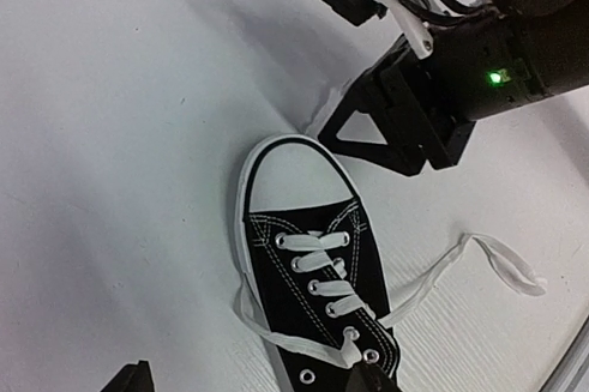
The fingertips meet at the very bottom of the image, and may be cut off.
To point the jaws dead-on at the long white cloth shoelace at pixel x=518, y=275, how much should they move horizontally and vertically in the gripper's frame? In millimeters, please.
222 mm right, 115 mm down
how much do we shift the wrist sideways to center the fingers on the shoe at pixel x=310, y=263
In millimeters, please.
30 mm right
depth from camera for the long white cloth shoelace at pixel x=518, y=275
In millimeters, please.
291 mm
